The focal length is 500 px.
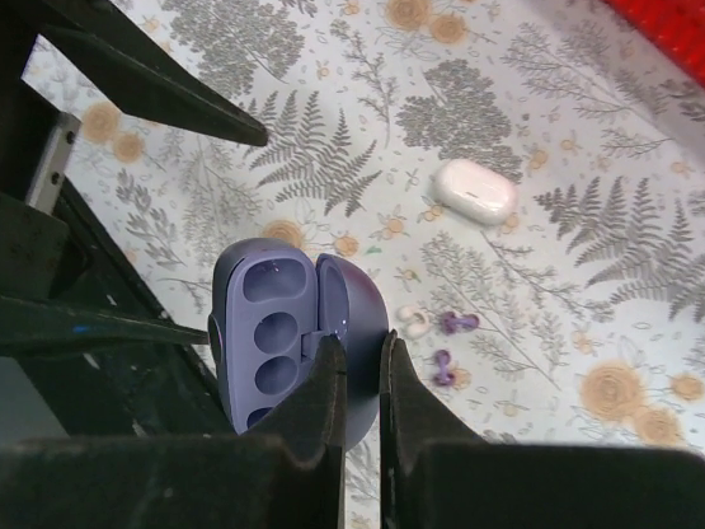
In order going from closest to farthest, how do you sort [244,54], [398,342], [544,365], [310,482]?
[310,482], [398,342], [544,365], [244,54]

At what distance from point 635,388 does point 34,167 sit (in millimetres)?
405

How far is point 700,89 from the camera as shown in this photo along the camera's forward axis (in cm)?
39.8

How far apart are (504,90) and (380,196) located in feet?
0.456

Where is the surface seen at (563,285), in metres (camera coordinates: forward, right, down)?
(0.388, 0.167, 0.017)

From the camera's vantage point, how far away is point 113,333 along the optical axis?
0.187 m

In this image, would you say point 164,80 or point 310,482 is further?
point 164,80

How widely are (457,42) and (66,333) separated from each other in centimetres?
39.1

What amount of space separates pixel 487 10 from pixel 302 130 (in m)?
0.193

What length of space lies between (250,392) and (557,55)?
1.327 feet

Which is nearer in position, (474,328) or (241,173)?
(474,328)

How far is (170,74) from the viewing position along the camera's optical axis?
19.9 cm

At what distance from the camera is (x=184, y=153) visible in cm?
46.0

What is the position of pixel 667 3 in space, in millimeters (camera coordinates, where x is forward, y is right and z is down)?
(366, 234, -194)

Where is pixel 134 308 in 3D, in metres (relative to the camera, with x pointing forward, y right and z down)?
(0.444, -0.192, 0.039)

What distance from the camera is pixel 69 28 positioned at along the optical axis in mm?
182

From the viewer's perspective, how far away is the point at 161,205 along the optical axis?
0.454 metres

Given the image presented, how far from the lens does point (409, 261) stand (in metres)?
0.410

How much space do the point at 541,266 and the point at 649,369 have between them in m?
0.112

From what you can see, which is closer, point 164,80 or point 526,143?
point 164,80

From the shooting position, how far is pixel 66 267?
0.455 metres

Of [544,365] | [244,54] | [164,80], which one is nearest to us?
[164,80]

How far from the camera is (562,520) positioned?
0.097 feet
